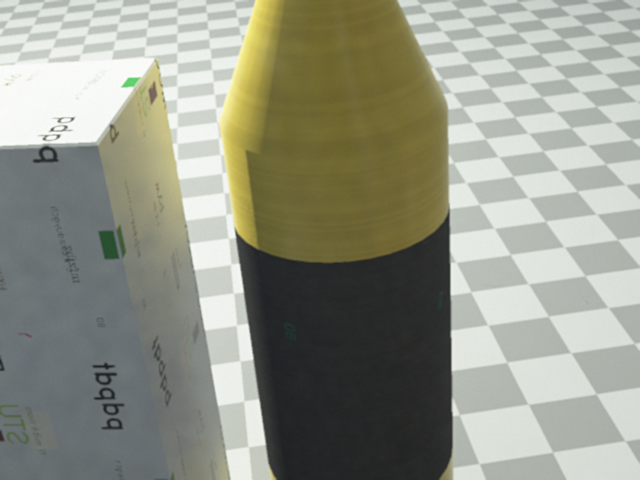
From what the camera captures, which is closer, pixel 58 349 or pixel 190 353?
pixel 58 349

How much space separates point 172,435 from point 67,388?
4.0 cm

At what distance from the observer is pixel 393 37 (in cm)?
28.3

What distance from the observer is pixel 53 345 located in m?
0.284

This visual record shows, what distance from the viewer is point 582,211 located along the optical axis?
61.7cm

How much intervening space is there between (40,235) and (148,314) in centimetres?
4.3

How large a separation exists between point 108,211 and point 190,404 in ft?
0.337

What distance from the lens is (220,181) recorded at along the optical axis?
0.701 meters

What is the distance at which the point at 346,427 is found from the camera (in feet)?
1.084

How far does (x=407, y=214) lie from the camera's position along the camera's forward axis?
0.969 feet

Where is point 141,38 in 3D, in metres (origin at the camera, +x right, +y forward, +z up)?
(-0.196, 1.031, 0.222)

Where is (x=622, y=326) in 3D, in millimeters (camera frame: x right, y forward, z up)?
(163, 505, -47)

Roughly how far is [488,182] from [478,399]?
238 mm

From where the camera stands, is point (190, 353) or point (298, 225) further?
point (190, 353)

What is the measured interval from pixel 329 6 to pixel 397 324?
107 millimetres

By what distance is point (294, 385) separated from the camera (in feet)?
1.078

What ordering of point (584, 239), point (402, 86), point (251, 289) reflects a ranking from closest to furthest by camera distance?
point (402, 86) < point (251, 289) < point (584, 239)

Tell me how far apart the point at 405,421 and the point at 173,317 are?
0.297 ft

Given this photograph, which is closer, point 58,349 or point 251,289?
point 58,349

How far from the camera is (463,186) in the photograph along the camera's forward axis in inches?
26.06

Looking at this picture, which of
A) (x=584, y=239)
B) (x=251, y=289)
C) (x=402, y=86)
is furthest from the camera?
(x=584, y=239)

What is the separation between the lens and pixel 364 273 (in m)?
0.299

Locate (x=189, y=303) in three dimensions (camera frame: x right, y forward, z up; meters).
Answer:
(-0.047, 0.338, -0.023)
